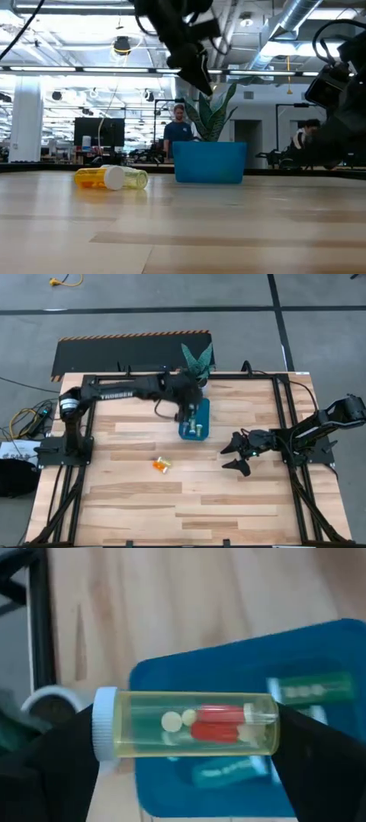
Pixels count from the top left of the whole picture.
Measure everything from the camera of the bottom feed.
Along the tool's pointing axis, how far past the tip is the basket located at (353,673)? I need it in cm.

10.9 cm

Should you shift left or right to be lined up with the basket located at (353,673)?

Right

